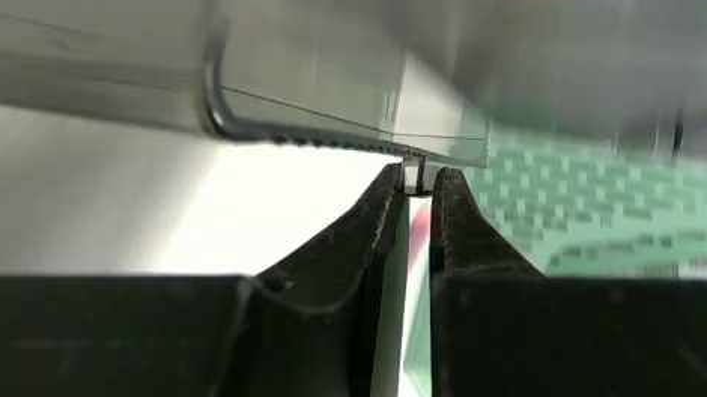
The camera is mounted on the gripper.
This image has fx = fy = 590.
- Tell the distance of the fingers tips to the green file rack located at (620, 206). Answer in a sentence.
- The Euclidean distance from the gripper fingertips to the green file rack located at (620, 206) is 381 mm.
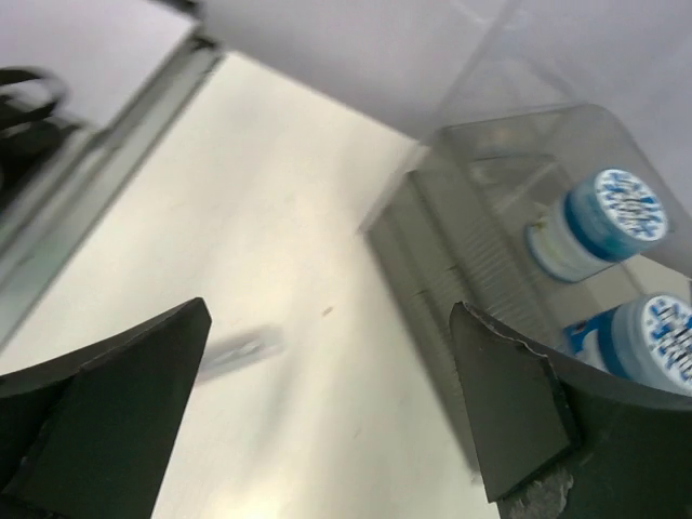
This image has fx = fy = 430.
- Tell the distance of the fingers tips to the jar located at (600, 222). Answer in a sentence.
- The Euclidean distance from the gripper fingertips to the jar located at (600, 222) is 221 mm.
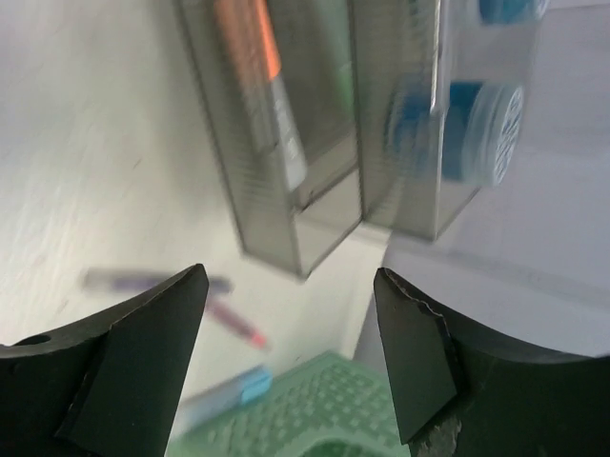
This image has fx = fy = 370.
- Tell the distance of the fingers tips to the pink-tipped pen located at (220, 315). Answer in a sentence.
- The Euclidean distance from the gripper fingertips to the pink-tipped pen located at (220, 315) is 192 mm.
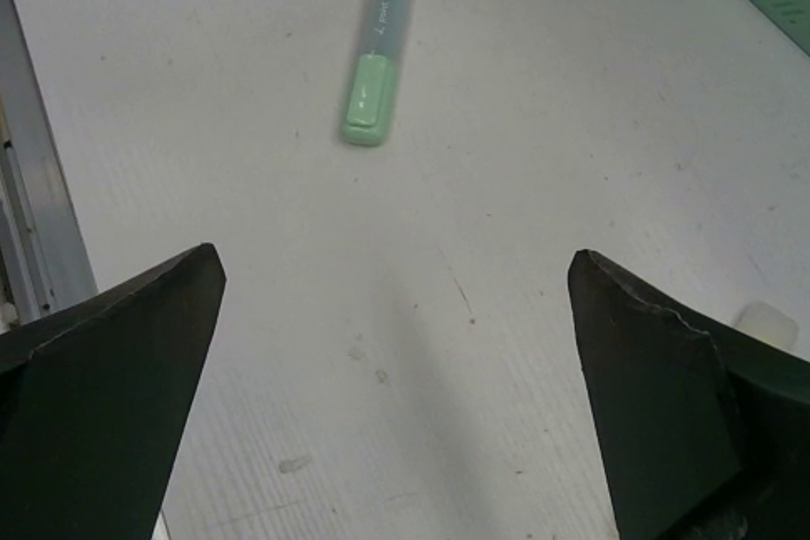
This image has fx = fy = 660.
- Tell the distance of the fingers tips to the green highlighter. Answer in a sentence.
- The Euclidean distance from the gripper fingertips to the green highlighter is 216 mm.
